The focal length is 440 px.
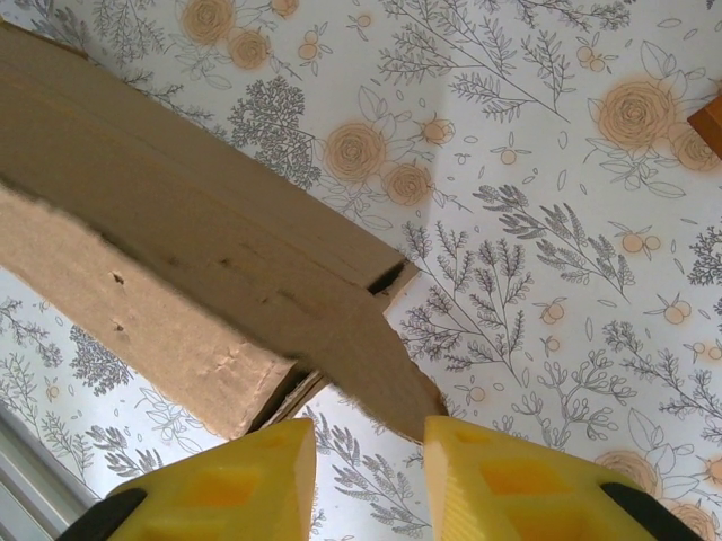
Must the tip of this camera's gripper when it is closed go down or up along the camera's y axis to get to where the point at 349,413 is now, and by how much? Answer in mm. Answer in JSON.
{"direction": "down", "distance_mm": 57}

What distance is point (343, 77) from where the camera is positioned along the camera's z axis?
0.292m

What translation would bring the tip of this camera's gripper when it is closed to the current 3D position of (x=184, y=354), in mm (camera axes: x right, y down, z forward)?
(-52, -12, 31)

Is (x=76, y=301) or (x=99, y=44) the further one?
(x=99, y=44)

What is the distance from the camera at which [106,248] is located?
124mm

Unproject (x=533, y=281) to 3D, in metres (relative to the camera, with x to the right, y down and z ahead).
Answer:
(0.103, 0.007, 0.269)

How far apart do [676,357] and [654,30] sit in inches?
7.69

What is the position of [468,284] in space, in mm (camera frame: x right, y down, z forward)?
(65, 9, 275)

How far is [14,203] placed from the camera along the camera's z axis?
13.3 centimetres

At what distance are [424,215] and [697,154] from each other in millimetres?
163

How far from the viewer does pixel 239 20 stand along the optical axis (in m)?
0.306

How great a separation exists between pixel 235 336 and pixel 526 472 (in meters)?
0.076

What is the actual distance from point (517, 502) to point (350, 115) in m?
0.269

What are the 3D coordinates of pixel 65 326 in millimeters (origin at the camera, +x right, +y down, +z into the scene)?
(-220, 41, 321)

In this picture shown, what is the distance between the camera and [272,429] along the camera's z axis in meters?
0.085

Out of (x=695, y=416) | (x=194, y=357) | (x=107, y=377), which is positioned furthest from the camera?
(x=107, y=377)

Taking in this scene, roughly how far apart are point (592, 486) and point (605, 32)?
0.293 metres

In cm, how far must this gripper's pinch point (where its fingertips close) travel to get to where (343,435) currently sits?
20.5

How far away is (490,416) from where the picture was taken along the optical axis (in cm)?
27.0

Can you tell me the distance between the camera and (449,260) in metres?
0.278

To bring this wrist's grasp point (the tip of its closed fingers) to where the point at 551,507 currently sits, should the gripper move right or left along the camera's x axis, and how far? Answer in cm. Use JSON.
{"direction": "right", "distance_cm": 2.4}

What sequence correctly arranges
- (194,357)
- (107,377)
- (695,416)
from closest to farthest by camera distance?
(194,357), (695,416), (107,377)

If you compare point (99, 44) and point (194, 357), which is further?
point (99, 44)

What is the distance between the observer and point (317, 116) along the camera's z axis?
294 mm

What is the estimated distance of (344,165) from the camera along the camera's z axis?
290mm

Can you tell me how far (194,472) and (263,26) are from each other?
12.25 inches

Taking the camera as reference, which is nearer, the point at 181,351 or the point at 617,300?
the point at 181,351
